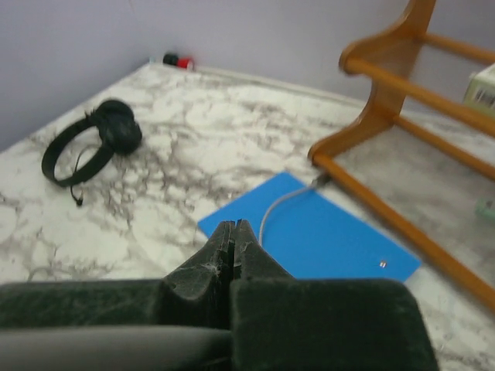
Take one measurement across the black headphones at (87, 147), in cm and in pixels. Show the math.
Physical size ≈ 17.6 cm
Opposite edges: (46, 176), (133, 116)
Apparent size = sqrt((133 - 46)^2 + (176 - 116)^2) = 106 px
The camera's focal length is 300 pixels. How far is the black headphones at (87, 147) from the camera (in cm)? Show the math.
Distance from the camera = focal length * physical size / apparent size = 300 * 17.6 / 106 = 49.8 cm
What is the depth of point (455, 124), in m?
0.53
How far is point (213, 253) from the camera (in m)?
0.10
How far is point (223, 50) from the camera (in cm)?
70.4
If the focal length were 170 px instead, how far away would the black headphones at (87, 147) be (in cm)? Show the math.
Distance from the camera = focal length * physical size / apparent size = 170 * 17.6 / 106 = 28.2 cm
